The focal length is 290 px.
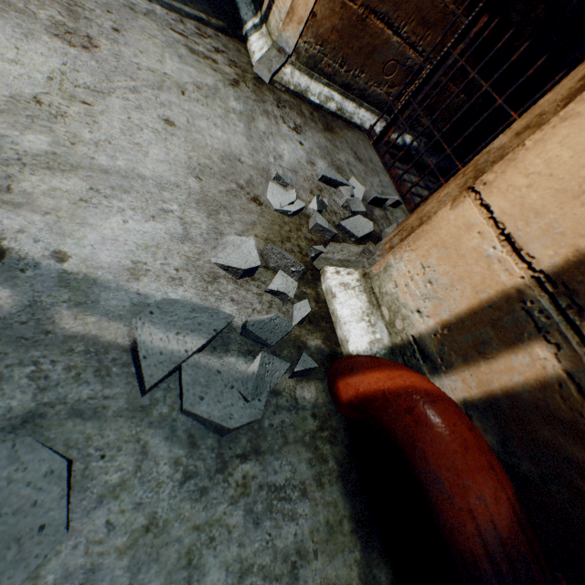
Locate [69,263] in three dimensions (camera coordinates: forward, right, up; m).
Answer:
(0.78, -0.59, 0.08)

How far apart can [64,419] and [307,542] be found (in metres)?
0.64

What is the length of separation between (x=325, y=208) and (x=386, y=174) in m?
1.07

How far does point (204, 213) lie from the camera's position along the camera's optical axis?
1121mm

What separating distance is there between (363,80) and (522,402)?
2.51 metres

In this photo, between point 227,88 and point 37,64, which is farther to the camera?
point 227,88

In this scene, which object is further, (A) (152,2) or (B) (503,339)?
(A) (152,2)

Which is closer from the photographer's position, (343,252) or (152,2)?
(343,252)

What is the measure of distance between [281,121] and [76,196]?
141 cm

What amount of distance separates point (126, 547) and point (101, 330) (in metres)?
0.46

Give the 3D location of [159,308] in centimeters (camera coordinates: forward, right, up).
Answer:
(81, -37, -4)

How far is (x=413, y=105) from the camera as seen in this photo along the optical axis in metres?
2.21

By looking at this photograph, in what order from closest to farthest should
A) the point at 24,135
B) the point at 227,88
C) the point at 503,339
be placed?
the point at 503,339 < the point at 24,135 < the point at 227,88

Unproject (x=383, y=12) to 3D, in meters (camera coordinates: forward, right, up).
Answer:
(1.95, 0.61, 1.87)

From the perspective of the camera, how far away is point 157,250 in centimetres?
93

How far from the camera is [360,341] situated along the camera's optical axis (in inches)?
42.6

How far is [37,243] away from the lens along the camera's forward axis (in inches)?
30.1

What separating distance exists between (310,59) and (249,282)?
1961mm

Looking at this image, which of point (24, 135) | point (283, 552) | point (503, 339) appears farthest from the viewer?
point (24, 135)

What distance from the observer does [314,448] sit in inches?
33.9

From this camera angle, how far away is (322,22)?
75.9 inches

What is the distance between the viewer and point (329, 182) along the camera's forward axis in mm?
1729

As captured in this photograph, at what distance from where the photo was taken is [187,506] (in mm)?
644
